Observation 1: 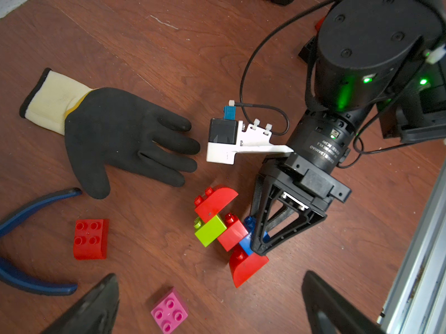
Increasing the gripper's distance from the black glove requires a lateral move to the right.
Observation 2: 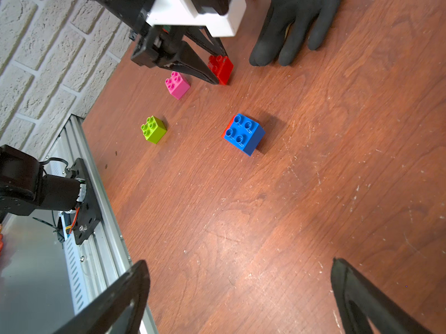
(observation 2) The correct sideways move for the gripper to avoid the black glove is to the left.
